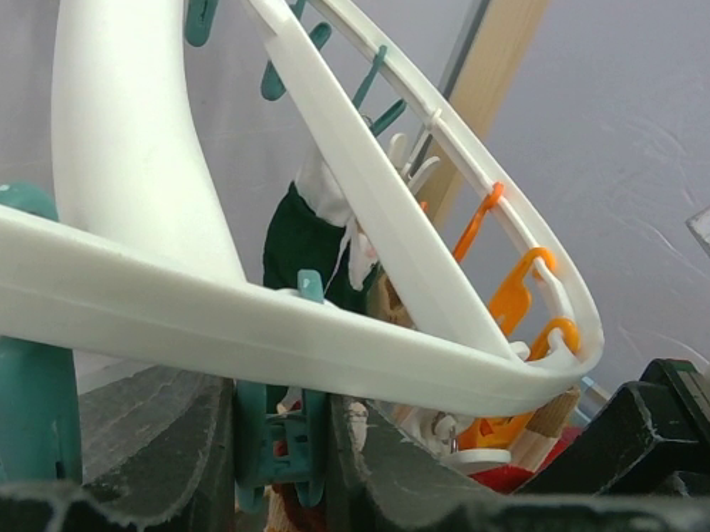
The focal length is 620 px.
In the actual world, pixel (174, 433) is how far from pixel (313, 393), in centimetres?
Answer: 2.8 centimetres
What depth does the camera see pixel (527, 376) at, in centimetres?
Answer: 14.5 centimetres
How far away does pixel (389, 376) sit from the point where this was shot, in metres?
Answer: 0.115 metres
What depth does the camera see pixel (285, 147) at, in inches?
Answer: 24.1 inches
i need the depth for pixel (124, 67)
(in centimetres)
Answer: 11.0 centimetres
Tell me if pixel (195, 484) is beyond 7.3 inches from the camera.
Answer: No
